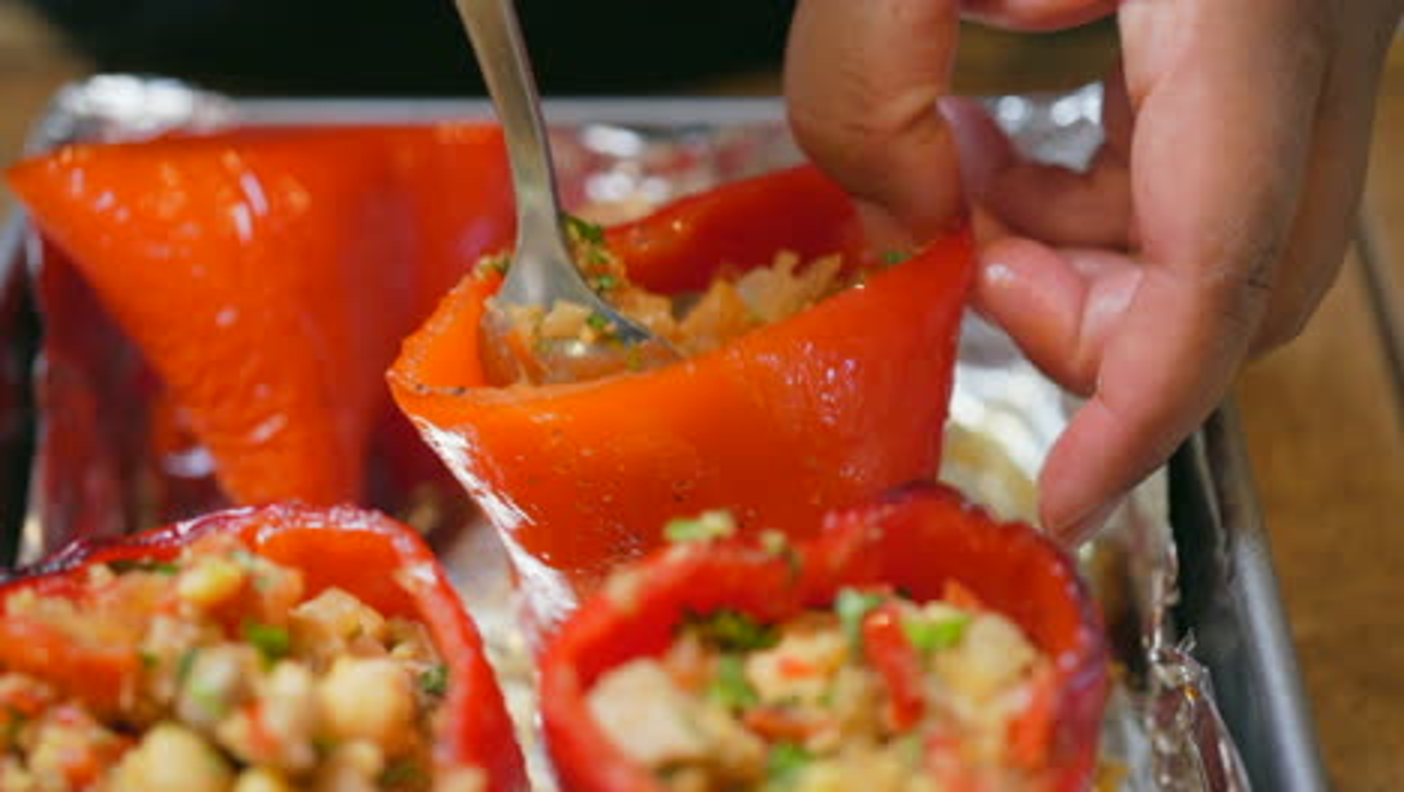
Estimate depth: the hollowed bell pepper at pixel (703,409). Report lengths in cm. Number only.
31.4
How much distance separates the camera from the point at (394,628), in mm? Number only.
280
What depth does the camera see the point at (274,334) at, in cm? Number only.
39.8
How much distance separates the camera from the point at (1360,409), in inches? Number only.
16.9
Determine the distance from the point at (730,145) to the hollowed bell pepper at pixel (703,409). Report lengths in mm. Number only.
156
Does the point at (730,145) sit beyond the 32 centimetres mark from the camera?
yep
